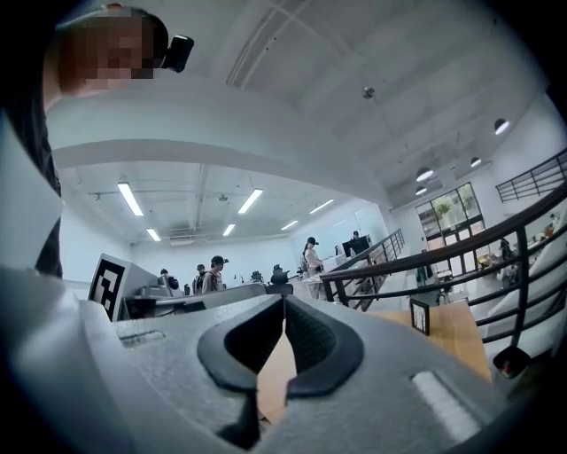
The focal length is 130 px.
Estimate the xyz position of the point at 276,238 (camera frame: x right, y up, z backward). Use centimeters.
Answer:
(-38.5, -57.0, -645.6)

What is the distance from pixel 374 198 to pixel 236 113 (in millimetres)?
3887

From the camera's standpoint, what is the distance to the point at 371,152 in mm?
3456

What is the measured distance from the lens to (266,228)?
5.868m

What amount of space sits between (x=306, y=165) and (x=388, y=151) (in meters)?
4.095

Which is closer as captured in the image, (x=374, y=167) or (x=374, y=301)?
(x=374, y=301)

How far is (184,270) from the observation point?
4364mm

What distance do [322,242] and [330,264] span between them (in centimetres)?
373.7

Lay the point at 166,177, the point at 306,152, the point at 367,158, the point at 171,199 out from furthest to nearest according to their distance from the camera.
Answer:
the point at 367,158 → the point at 171,199 → the point at 166,177 → the point at 306,152

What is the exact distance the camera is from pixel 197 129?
787mm

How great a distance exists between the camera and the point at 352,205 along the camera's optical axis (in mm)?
5179

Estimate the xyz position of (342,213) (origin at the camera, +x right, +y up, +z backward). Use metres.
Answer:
(2.483, 0.605, -5.472)

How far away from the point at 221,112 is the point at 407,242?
7903mm

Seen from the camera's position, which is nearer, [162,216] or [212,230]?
[162,216]

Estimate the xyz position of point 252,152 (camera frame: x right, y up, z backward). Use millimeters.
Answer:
(-280, 637, -1041)

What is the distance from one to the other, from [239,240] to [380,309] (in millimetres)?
5426

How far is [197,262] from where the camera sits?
15.454ft

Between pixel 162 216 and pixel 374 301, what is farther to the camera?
pixel 162 216

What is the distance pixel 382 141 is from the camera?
298.8cm

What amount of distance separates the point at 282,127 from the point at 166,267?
19.089 ft

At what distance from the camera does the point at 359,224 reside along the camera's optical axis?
195.69 inches

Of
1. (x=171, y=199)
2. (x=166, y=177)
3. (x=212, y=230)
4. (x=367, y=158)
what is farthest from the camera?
(x=212, y=230)

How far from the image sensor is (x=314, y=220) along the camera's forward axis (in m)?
6.245
